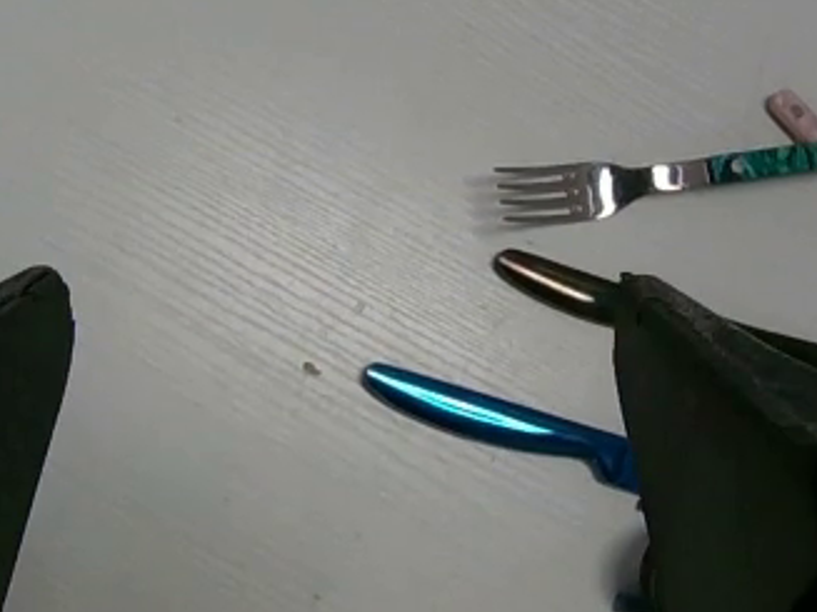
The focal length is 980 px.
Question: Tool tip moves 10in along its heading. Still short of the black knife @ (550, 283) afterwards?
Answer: No

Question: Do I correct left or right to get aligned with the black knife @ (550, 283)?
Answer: right

